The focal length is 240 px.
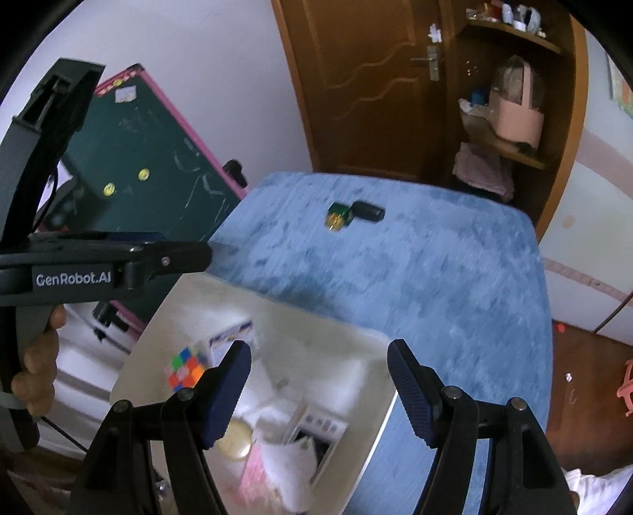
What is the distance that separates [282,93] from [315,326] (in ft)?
4.300

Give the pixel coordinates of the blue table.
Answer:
[435,277]

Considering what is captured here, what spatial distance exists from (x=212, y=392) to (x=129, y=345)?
0.643 m

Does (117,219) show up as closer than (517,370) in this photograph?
No

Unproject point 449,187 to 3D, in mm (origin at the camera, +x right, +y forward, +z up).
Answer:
(745, 1200, 537)

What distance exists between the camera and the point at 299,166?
139.7 centimetres

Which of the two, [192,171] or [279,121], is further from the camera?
[279,121]

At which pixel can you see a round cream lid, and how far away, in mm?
[235,438], 229 mm

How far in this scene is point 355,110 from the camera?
1.089 meters

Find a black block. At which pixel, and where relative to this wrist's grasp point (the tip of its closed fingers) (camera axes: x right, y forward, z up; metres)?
[368, 211], offset (0.083, 0.278, 0.156)

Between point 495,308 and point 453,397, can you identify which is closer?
point 453,397

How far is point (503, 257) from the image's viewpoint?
32.3 cm

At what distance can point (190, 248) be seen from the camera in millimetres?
120

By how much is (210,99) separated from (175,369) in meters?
0.965

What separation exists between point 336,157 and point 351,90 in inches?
18.63

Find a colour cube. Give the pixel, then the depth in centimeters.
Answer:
(186, 370), 25.2 centimeters

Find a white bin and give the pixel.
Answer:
(154, 329)

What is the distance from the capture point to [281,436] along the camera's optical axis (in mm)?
239

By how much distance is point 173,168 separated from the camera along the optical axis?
519mm

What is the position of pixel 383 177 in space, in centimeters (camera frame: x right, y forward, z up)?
(38.9, 137.7, 63.2)

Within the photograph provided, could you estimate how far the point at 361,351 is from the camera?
0.252 m

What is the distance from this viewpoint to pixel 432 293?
316mm
